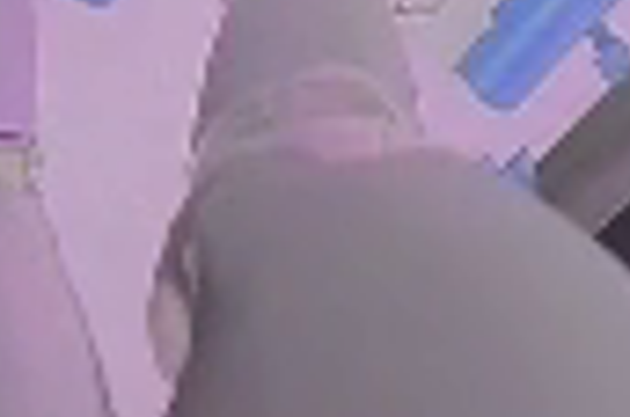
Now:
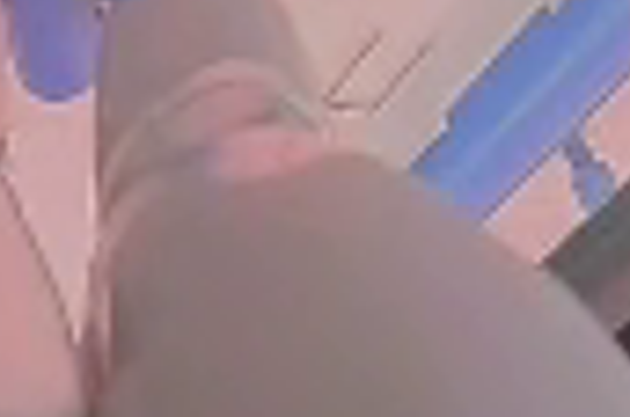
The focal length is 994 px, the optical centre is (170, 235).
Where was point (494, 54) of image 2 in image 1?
out of view
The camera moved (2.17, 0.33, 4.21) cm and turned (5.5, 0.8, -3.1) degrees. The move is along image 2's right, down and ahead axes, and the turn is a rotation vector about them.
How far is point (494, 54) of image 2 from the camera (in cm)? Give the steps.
In image 1: out of view, so can't triangulate
Estimated depth ≈ 20.2 cm
